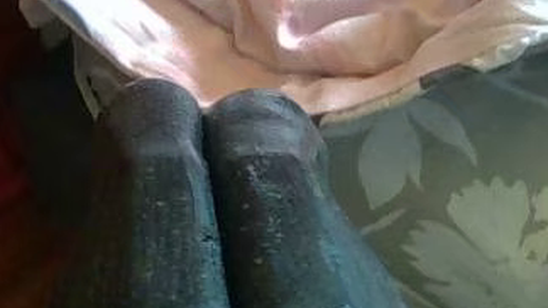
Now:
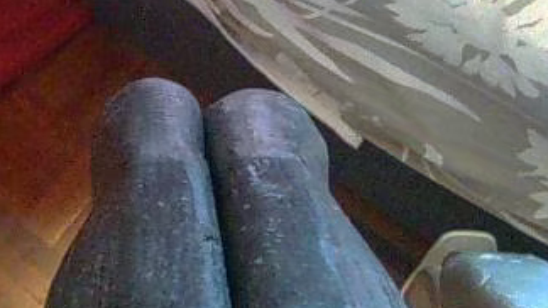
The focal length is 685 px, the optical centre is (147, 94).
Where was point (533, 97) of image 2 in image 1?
out of view
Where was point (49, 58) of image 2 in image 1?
out of view
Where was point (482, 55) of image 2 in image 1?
out of view
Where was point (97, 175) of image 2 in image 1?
on the gripper
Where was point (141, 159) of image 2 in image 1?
on the gripper
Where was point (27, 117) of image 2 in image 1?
out of view
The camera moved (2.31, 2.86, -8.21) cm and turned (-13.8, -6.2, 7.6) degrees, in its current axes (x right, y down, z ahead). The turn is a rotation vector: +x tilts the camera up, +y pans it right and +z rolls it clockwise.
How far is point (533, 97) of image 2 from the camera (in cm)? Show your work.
Match in image 1: out of view, so can't triangulate
Depth ≈ 39.2 cm
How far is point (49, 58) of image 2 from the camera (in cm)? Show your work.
Match in image 1: out of view, so can't triangulate
Depth ≈ 86.9 cm
